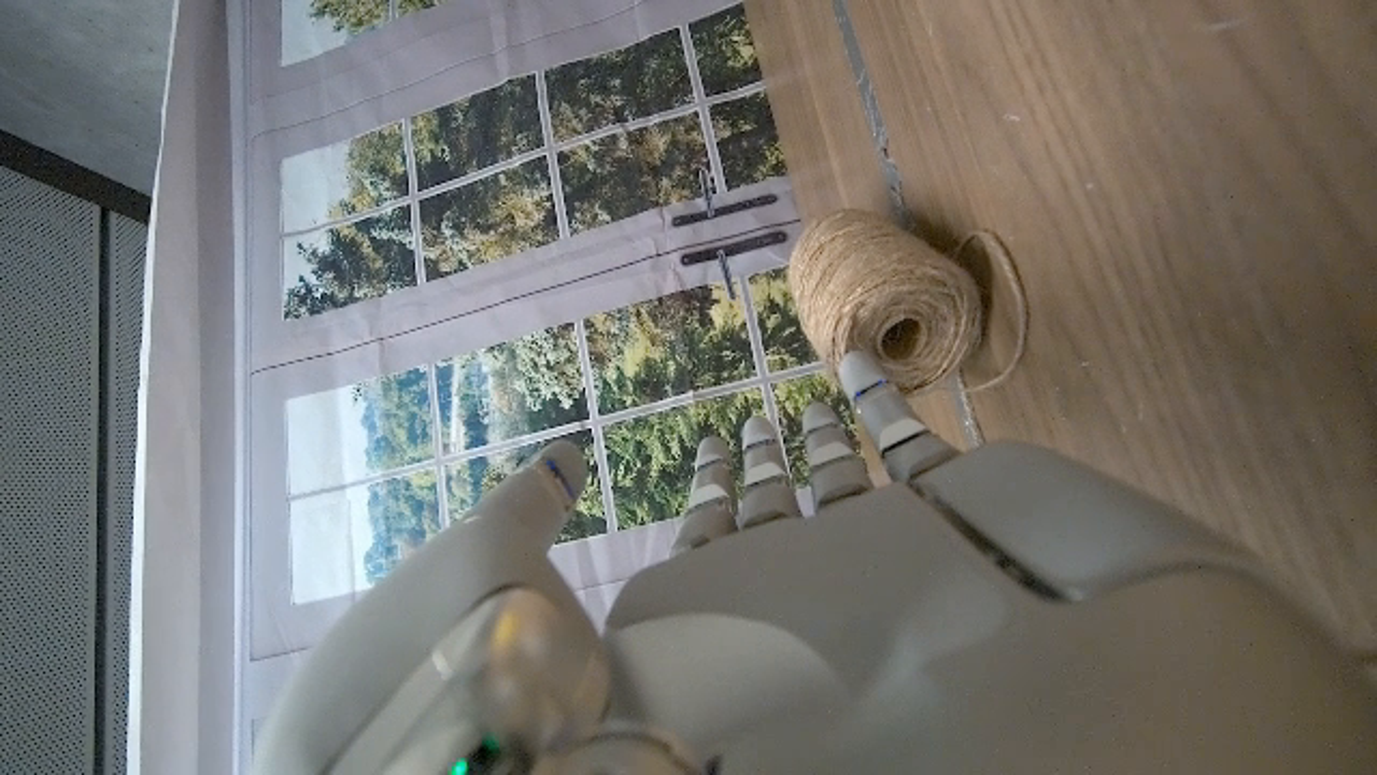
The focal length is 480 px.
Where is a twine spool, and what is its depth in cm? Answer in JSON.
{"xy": [887, 298], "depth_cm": 20.3}
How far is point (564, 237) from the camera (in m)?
0.59
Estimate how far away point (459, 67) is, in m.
0.67
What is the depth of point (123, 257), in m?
1.19
